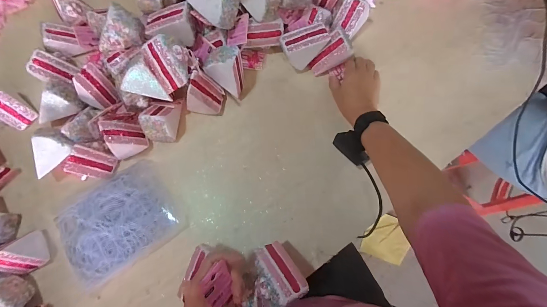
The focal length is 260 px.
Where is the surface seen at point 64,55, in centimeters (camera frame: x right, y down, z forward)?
(-45.7, -21.4, 57.6)

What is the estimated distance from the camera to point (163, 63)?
46.3 centimetres

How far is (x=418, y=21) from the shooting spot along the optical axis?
57.4 centimetres

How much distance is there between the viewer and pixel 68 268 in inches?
19.66

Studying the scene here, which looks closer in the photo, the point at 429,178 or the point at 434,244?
the point at 434,244

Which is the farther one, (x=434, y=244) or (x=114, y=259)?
(x=114, y=259)

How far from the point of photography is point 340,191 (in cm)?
50.3

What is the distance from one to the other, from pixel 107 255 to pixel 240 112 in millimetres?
372

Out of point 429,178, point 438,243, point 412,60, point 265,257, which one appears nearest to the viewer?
point 438,243

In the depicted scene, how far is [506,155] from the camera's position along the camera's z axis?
0.700 metres

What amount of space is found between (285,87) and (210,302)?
41.5 centimetres

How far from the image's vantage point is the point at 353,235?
1.610ft

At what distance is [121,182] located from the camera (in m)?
0.510

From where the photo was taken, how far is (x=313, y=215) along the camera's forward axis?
50.6 centimetres

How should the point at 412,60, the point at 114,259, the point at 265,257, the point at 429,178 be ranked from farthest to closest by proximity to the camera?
the point at 412,60 → the point at 114,259 → the point at 265,257 → the point at 429,178

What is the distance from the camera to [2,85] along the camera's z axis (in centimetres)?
58.7

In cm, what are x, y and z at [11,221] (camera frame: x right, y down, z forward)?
(-51.2, 13.3, 51.4)

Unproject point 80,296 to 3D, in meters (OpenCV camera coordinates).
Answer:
(-0.363, 0.269, 0.494)

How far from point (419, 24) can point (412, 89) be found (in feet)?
0.488

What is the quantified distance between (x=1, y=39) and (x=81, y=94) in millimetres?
326

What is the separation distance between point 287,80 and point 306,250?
34.9cm

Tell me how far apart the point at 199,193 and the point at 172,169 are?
0.235 ft

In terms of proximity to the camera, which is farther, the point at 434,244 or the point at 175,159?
the point at 175,159
